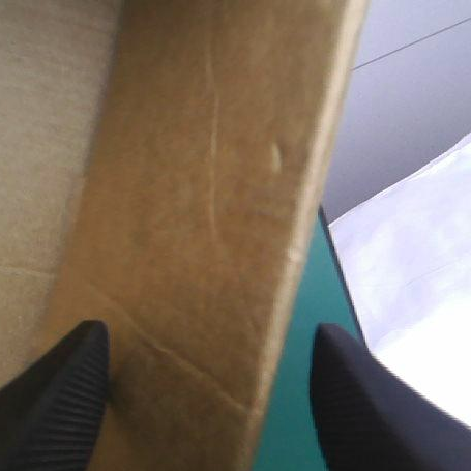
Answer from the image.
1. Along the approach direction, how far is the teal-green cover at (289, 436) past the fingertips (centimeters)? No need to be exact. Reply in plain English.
Depth-wise, along the approach, the teal-green cover at (289, 436) lies in front of the fingers by 7 centimeters.
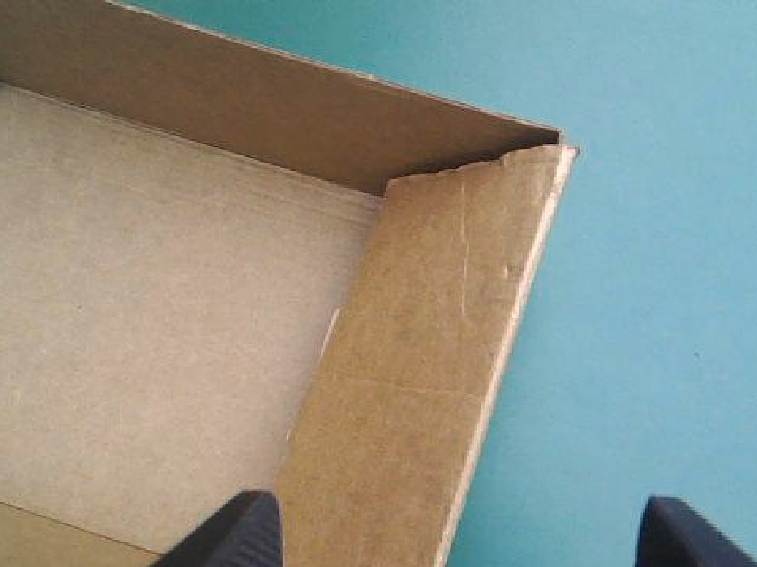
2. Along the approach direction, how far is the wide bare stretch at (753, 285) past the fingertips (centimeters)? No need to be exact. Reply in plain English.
Depth-wise, along the approach, the wide bare stretch at (753, 285) lies in front of the fingers by 24 centimeters.
